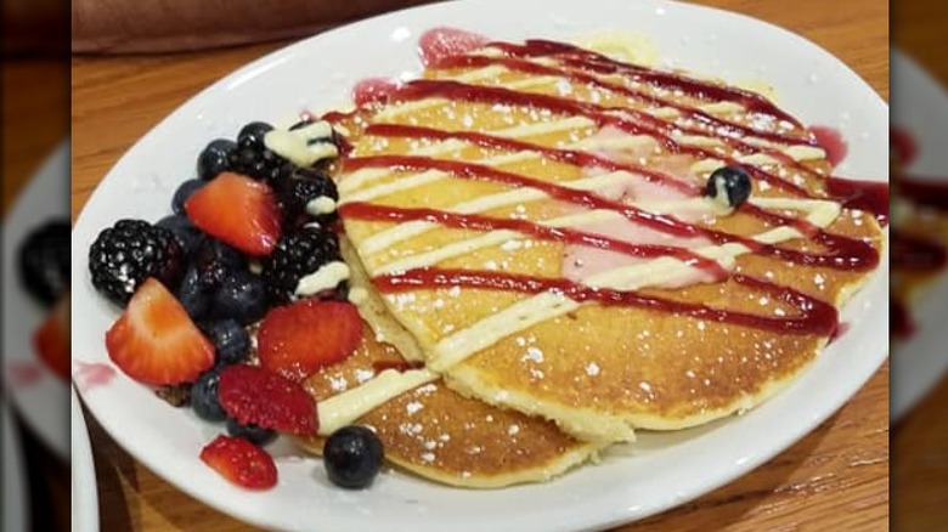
The segment joining the blackberry at (133, 259) and the strawberry slice at (158, 339) has a length of 2.6 centimetres.
The blackberry at (133, 259) lies at roughly 45.6 centimetres from the camera.
Seen from the camera, the point at (315, 384) lies at a depth of 43.9 centimetres.
The camera sees the strawberry slice at (158, 339) at a depth of 44.3 centimetres.
